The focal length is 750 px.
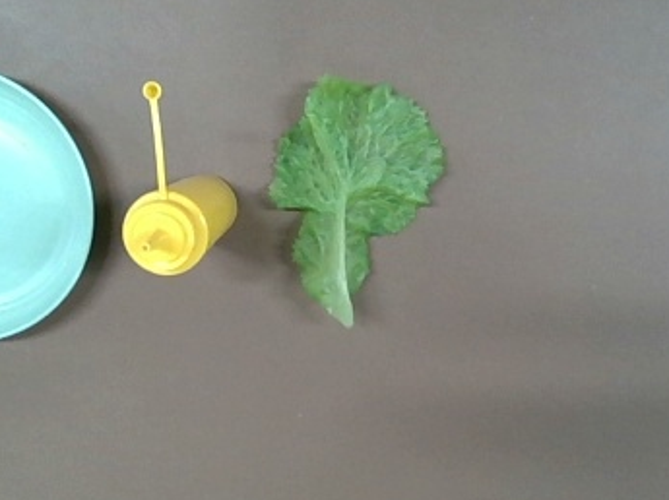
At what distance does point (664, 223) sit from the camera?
556mm

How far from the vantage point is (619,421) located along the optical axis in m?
0.580

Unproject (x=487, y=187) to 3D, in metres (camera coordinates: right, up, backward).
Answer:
(0.112, 0.046, -0.552)

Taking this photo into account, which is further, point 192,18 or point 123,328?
point 123,328

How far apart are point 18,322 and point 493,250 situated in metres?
0.353

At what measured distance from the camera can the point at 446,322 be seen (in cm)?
56.8

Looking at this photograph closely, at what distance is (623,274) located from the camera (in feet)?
1.845

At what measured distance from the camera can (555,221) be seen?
21.89 inches

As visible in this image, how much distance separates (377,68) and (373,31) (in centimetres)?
2.6

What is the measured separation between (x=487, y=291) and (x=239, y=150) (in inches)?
8.34

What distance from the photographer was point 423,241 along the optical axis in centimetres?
55.9

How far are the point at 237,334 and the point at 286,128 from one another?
0.519 ft

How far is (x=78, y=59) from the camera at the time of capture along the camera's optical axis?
536mm

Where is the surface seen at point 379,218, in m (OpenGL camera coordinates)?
(0.033, 0.023, -0.552)

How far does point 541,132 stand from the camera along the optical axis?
54.6cm

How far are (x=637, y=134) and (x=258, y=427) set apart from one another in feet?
1.172

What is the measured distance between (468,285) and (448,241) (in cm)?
3.7

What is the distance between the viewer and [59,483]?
587 millimetres

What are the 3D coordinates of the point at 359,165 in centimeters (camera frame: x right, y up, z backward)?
(1.8, 5.9, -53.2)

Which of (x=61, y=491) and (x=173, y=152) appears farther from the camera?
(x=61, y=491)

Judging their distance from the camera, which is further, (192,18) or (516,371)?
(516,371)
